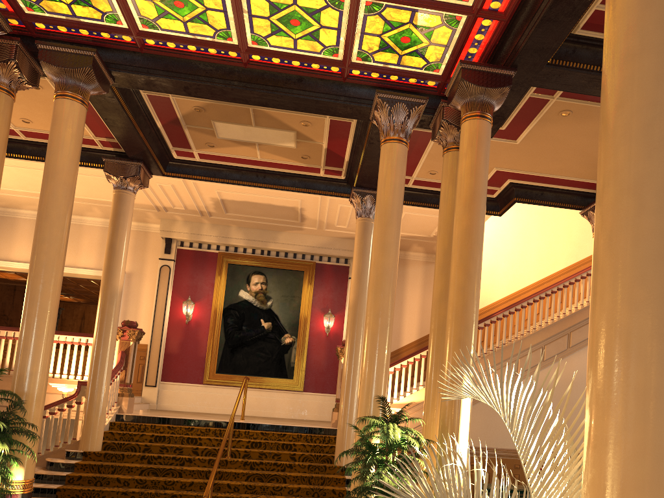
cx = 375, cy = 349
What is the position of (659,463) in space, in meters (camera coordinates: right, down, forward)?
(0.63, 0.25, 1.24)

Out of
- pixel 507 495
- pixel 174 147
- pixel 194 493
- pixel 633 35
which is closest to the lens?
pixel 633 35

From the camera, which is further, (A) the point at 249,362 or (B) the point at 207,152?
(A) the point at 249,362

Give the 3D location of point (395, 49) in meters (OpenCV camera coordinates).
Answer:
(0.17, -3.52, 6.62)

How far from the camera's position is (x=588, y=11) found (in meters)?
5.79

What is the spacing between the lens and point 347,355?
32.9 feet

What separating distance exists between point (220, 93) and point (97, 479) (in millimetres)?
5908

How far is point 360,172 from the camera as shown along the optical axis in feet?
31.1

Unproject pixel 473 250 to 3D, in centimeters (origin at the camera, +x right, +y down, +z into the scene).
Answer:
(106, -109, 624)

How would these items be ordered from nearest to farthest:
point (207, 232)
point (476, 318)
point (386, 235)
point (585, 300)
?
point (476, 318)
point (386, 235)
point (207, 232)
point (585, 300)

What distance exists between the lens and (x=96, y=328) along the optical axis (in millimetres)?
9492

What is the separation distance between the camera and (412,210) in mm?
12336

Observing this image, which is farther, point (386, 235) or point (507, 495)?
point (386, 235)

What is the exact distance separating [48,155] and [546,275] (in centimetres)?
1295

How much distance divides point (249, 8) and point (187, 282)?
9357 mm

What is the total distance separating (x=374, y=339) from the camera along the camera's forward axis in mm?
6858

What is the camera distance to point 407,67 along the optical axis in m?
6.95

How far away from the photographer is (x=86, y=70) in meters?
6.58

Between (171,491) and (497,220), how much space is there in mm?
11476

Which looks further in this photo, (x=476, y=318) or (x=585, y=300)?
(x=585, y=300)

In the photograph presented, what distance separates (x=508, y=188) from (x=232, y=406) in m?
8.52

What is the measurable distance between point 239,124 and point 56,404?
544 centimetres

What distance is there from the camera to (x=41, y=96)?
834 cm
